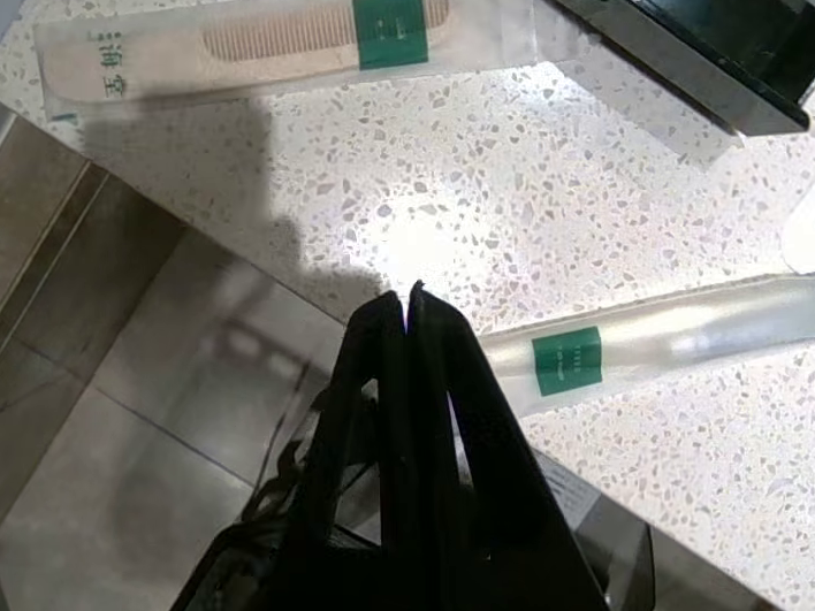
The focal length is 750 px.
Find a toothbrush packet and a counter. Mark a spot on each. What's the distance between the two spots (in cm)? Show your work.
Toothbrush packet: at (688, 328), depth ≈ 31.2 cm
Counter: at (412, 197), depth ≈ 31.3 cm
Offset across the image ≈ 12.8 cm
Depth offset = 31.3 - 31.2 = 0.1 cm
Distance = √(offset across the image² + depth offset²) = √(12.8² + 0.1²) = 12.8 cm
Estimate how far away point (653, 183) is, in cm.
31.3
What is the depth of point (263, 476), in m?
1.257
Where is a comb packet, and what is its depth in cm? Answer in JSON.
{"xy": [286, 38], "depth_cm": 29.7}
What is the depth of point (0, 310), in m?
0.567
